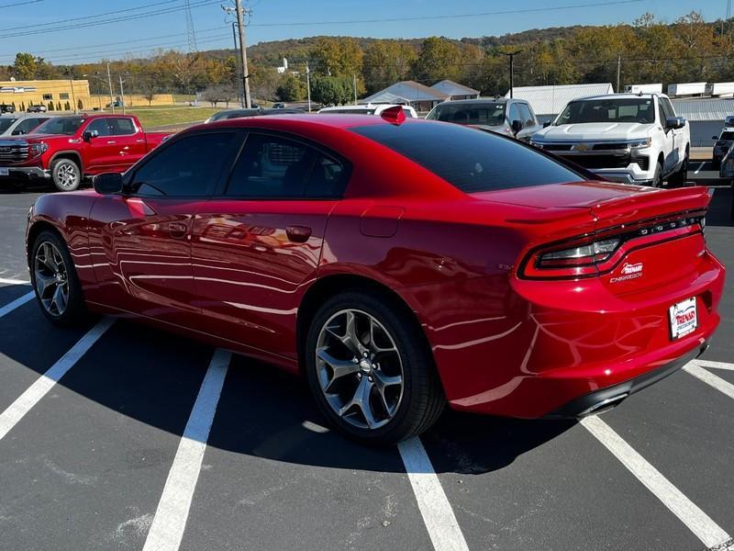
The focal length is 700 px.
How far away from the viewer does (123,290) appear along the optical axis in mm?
4719

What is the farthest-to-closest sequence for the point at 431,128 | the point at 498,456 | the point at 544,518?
the point at 431,128 → the point at 498,456 → the point at 544,518

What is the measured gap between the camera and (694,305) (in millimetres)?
3191

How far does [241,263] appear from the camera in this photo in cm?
376

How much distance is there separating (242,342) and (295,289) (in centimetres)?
64

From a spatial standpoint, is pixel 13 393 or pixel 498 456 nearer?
pixel 498 456

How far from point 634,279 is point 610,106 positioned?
9.92m

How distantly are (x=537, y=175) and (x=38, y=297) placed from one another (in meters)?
4.01

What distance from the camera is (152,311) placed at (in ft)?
14.9

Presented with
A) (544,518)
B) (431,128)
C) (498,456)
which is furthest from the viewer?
(431,128)

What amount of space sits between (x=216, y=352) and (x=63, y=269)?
4.77ft

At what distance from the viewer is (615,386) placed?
2.84 m

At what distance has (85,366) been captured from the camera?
4.64m

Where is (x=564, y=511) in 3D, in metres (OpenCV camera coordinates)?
(0.80, 0.96, 2.86)

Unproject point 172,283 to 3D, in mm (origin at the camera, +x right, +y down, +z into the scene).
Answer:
(-1180, 47, 4266)

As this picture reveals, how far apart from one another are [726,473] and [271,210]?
248cm

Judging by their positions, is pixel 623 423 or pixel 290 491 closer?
pixel 290 491

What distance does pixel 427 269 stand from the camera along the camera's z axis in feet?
9.74

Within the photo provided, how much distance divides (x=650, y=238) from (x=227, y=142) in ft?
7.96

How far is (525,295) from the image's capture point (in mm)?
2705

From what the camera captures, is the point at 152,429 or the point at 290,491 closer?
the point at 290,491

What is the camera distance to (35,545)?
2715 mm

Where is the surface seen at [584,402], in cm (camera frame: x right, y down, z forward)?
(87, 50, 280)
